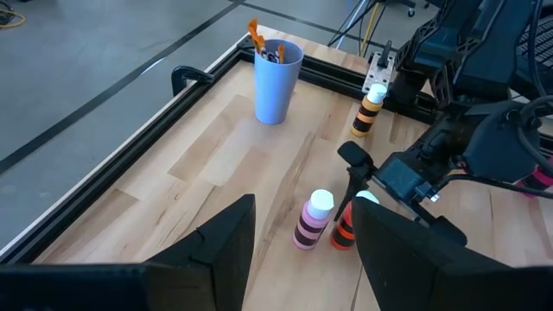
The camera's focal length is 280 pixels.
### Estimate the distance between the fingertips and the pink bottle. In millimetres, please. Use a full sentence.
The gap from the gripper tips to the pink bottle is around 211 millimetres.

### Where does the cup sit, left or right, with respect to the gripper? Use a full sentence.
To center on the cup, the arm must translate left.

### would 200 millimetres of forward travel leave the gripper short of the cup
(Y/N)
Y.

